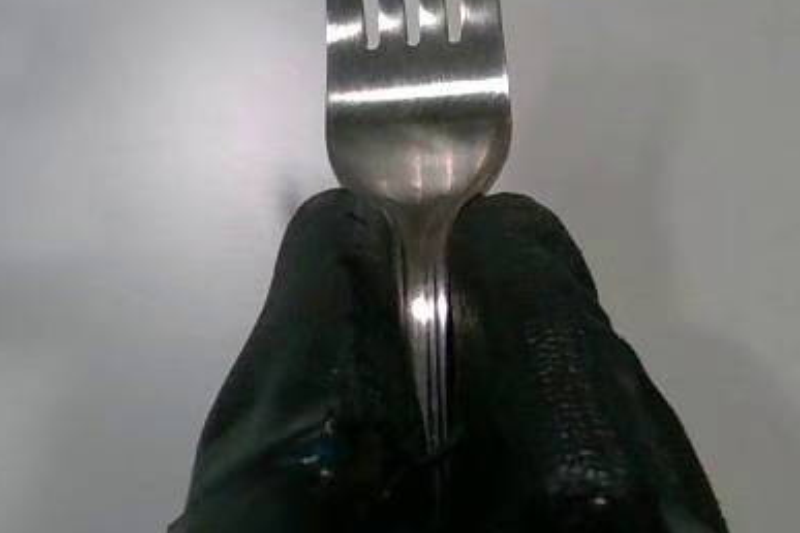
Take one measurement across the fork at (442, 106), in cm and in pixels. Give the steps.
Real size: about 2.3 cm
Opposite edges: (327, 108), (509, 106)
Size in the image = sqrt((509 - 327)^2 + (108 - 106)^2) = 182 px
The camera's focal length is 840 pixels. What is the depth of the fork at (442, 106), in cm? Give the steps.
Distance = focal length * real size / size in the image = 840 * 2.3 / 182 = 10.6 cm
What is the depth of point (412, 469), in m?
0.067
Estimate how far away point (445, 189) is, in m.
0.102
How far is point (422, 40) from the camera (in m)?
0.111
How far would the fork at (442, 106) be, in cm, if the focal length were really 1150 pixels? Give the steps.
Distance = focal length * real size / size in the image = 1150 * 2.3 / 182 = 14.5 cm
